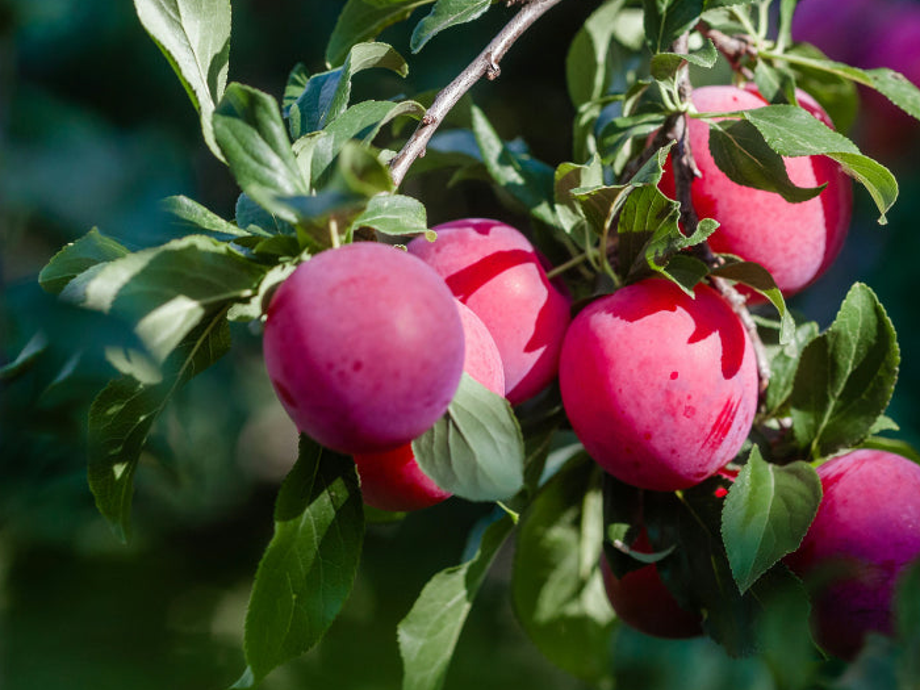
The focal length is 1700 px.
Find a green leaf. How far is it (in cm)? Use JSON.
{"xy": [567, 575], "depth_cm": 40.5}
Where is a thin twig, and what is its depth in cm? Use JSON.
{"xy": [504, 44], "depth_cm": 34.0}
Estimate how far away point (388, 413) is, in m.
0.307
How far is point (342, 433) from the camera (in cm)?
30.9
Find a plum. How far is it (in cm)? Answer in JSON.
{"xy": [364, 346], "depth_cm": 30.5}
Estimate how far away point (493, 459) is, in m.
0.322
